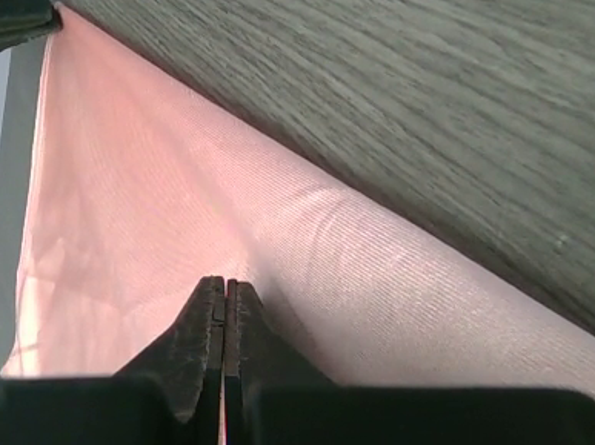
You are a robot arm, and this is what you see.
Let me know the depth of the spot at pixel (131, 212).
About 0.212 m.

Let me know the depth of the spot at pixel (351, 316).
About 0.123 m.

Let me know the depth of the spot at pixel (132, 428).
About 0.036 m.

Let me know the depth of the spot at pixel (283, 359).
About 0.093 m.

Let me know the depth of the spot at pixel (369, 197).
About 0.119 m.

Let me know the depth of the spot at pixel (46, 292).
About 0.281 m.

